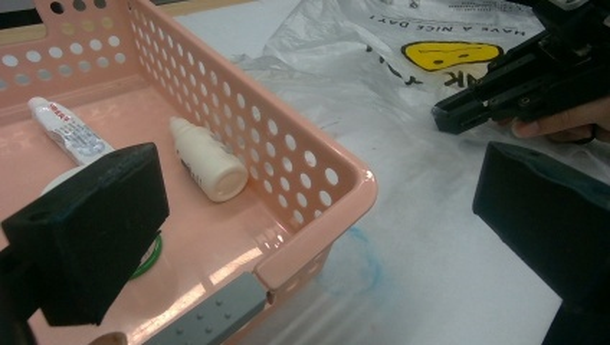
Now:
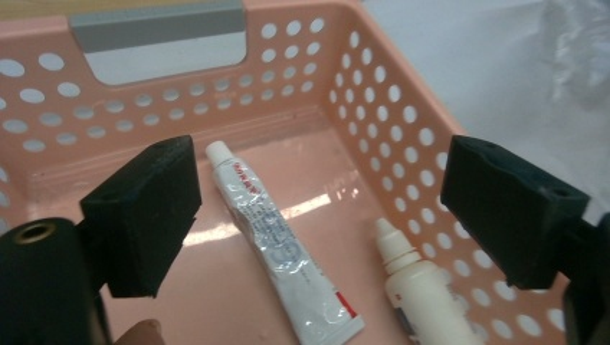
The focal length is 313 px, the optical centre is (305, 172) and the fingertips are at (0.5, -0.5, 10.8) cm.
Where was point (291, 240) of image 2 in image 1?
[96, 140]
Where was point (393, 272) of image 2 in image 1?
[176, 140]
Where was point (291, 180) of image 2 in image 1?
[113, 120]
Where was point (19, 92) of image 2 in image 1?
out of view
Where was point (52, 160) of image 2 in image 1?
out of view
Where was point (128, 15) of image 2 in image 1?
out of view
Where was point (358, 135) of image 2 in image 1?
[166, 84]
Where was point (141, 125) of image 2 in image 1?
out of view
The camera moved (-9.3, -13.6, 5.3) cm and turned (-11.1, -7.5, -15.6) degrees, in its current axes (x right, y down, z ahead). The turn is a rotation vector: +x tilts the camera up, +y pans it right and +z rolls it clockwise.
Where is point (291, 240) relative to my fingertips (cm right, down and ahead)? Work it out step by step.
In image 1: (96, 140)
Lens distortion: small
Without the rotation = (96, 140) rotated by (11.1, 7.5, 15.6) degrees = (165, 32)
Disparity in y = 32 - 240 = -208 px
Pixels from centre = 32 - 172 = -140 px
Depth = (focal length * move down - pixels from centre * move ahead) / disparity = (313 * (-13.6) - (-140) * 5.3) / (-208) = (-4256.8 - (-742)) / (-208) = -3514.8 / (-208) = 16.9 cm
Right of the camera = (x - centre x) * depth / focal length = (291 - 305) * 16.9 / 313 = -0.8 cm
Down from the camera = (y - centre y) * depth / focal length = (240 - 172) * 16.9 / 313 = 3.7 cm
From the fingertips = (right, down, depth) - fingertips = (-0.8, 3.7, 16.9) - (0.5, -0.5, 10.8) = (-1.3, 4.2, 6.1) cm
Between the fingers? no
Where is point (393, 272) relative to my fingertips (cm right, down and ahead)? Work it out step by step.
In image 1: (176, 140)
Lens distortion: small
Without the rotation = (176, 140) rotated by (11.1, 7.5, 15.6) degrees = (238, 51)
Disparity in y = 51 - 272 = -221 px
Pixels from centre = 51 - 172 = -121 px
Depth = (focal length * move down - pixels from centre * move ahead) / disparity = (313 * (-13.6) - (-121) * 5.3) / (-221) = (-4256.8 - (-641.3)) / (-221) = -3615.5 / (-221) = 16.4 cm
Right of the camera = (x - centre x) * depth / focal length = (393 - 305) * 16.4 / 313 = 4.6 cm
Down from the camera = (y - centre y) * depth / focal length = (272 - 172) * 16.4 / 313 = 5.2 cm
From the fingertips = (right, down, depth) - fingertips = (4.6, 5.2, 16.4) - (0.5, -0.5, 10.8) = (4.1, 5.7, 5.6) cm
Between the fingers? no
